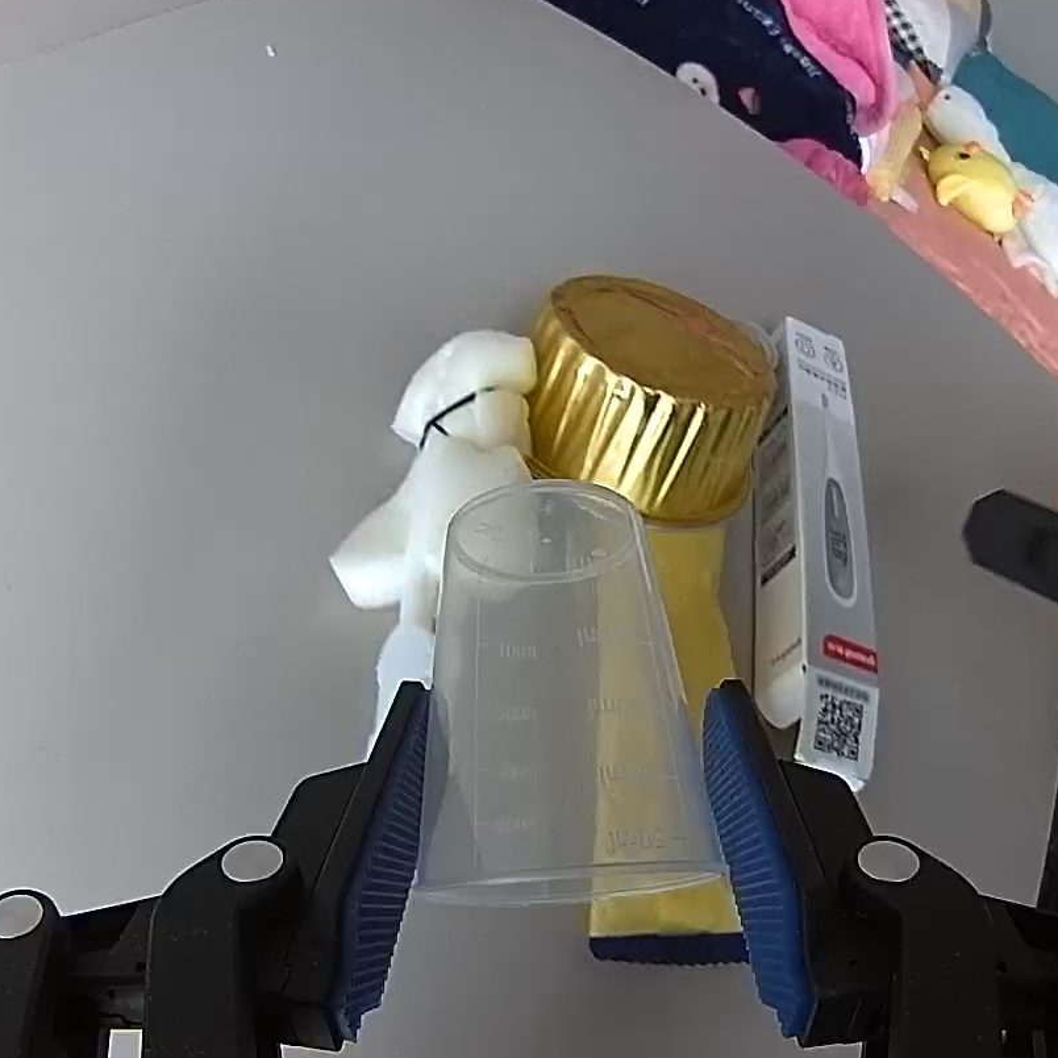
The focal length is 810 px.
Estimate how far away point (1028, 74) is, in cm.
216.7
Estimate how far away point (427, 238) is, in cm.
26.2
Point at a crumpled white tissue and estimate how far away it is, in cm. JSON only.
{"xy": [440, 463], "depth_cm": 18.2}
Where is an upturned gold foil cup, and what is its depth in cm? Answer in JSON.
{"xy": [650, 399], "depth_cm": 19.1}
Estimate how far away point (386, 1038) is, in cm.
13.5
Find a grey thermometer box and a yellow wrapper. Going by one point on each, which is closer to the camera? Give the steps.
Grey thermometer box: pixel (815, 544), depth ≈ 22.0 cm
Yellow wrapper: pixel (690, 609), depth ≈ 20.0 cm
Comparison: 20.0 < 22.0
Closer: yellow wrapper
